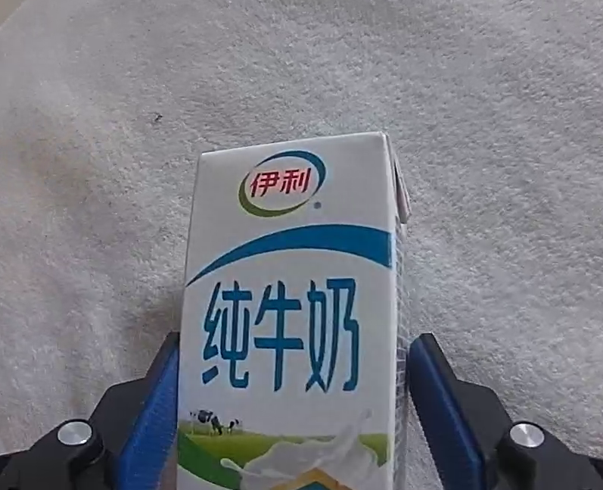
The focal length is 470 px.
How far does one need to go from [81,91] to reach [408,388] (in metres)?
0.212

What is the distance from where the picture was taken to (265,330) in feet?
0.331

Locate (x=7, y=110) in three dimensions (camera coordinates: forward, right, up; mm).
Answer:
(237, -182, 82)

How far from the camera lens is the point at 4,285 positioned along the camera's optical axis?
193mm

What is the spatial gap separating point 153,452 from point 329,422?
0.037 metres

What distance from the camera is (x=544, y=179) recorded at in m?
0.135

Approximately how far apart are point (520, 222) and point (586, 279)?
0.028 metres

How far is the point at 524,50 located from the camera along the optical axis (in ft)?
0.492

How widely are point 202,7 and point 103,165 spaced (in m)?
0.093

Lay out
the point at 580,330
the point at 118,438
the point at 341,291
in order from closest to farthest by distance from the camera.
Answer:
the point at 118,438 < the point at 341,291 < the point at 580,330

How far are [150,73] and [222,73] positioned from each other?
0.137 feet

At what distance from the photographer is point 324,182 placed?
10.7 centimetres

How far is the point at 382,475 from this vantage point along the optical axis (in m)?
0.084

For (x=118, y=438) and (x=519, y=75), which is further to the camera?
(x=519, y=75)

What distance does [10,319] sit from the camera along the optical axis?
18.6cm

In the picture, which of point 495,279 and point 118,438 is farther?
point 495,279

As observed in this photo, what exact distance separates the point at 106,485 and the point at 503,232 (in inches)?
4.97

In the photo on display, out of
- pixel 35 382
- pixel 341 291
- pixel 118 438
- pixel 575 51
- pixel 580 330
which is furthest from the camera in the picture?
pixel 35 382

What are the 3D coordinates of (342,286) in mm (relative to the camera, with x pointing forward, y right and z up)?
(99, 9, -9)

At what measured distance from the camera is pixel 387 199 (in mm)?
102

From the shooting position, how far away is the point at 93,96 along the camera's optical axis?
21.1cm

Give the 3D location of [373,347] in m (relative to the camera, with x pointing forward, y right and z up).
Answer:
(0.093, 0.015, -0.021)

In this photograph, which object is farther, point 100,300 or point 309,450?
point 100,300
